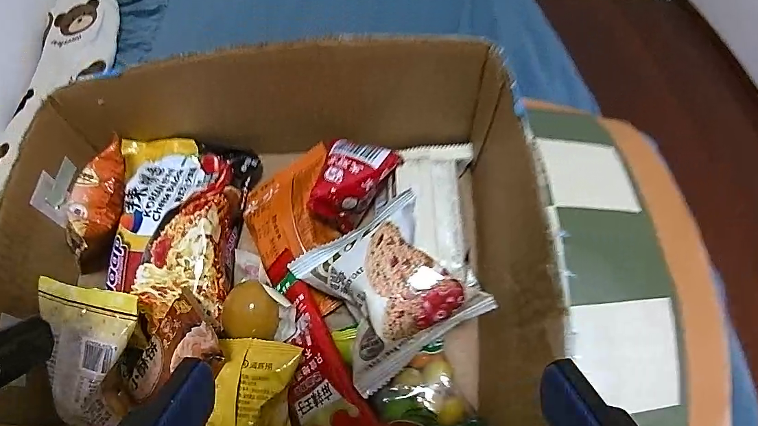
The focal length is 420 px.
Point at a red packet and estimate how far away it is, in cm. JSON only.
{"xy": [353, 170], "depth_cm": 25.4}
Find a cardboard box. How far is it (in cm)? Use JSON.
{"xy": [396, 92], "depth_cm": 26.3}
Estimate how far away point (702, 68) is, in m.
1.320
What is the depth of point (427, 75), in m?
0.248
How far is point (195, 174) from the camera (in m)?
0.288
